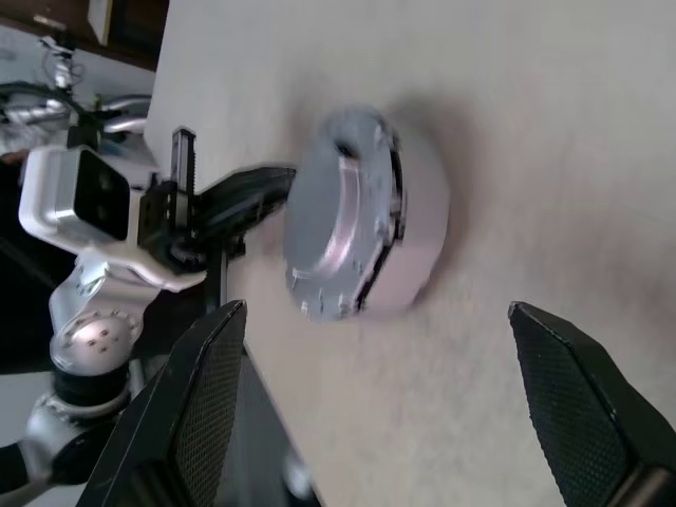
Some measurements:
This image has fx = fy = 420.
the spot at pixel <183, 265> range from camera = 247mm
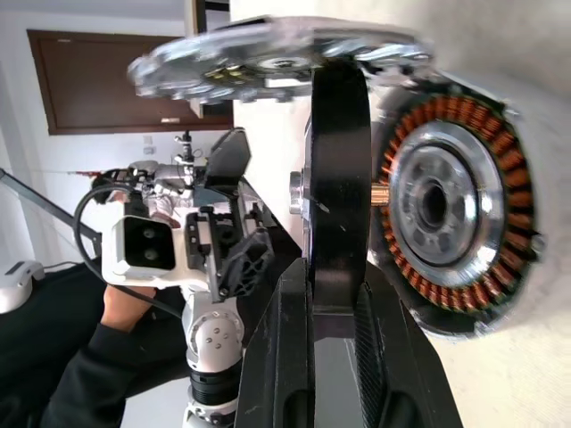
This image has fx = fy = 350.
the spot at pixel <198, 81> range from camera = 90mm
